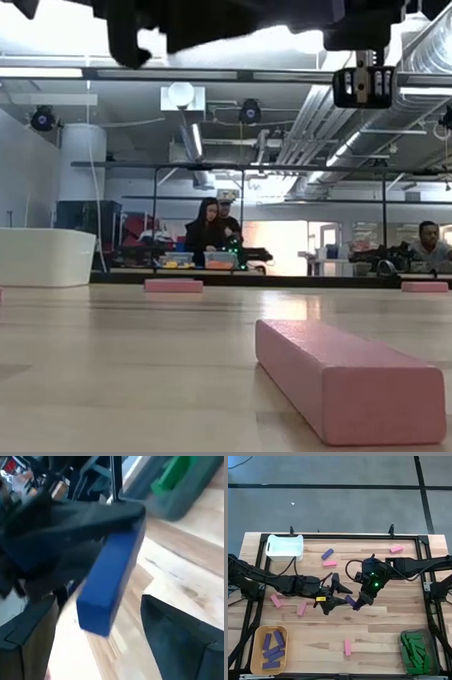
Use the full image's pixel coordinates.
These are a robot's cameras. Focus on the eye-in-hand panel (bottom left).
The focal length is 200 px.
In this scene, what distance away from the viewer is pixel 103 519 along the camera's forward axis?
0.360ft

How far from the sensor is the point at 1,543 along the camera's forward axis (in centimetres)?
11.6

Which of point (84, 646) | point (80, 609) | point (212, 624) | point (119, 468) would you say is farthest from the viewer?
point (119, 468)

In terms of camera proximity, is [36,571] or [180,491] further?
[180,491]

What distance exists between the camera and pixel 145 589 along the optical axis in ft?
1.293

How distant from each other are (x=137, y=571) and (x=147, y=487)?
0.777ft

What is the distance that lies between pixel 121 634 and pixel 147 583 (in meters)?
0.108

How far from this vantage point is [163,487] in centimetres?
40.3

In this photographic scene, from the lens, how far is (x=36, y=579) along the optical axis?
140 millimetres

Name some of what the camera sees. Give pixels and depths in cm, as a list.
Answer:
- block (109, 583): 9.0 cm

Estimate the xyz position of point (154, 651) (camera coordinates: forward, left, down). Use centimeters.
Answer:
(9.4, -1.9, 3.7)

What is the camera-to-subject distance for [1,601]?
0.463ft

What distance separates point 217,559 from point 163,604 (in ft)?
0.865

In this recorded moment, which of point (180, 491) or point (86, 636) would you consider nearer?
point (180, 491)

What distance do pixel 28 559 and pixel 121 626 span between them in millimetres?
300

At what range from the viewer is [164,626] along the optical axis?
0.277 ft

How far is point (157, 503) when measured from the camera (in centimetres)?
40.5

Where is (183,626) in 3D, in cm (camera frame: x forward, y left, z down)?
(7.4, -2.4, 2.0)
